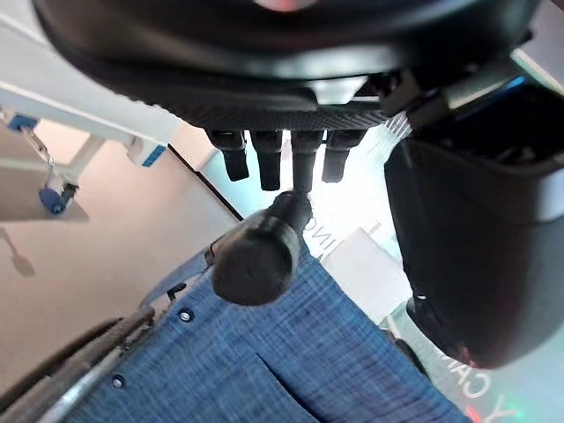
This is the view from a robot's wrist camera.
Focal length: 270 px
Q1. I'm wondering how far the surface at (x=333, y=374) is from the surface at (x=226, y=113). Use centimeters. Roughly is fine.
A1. Close to 25 cm.

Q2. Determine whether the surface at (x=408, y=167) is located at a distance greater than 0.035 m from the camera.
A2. yes

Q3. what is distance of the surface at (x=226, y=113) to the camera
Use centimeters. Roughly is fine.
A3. Its depth is about 6 cm.

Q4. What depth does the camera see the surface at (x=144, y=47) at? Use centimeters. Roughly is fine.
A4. 5 cm, roughly.

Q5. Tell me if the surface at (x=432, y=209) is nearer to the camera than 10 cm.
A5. yes

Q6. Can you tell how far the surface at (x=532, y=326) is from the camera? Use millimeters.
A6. It's 65 mm away.

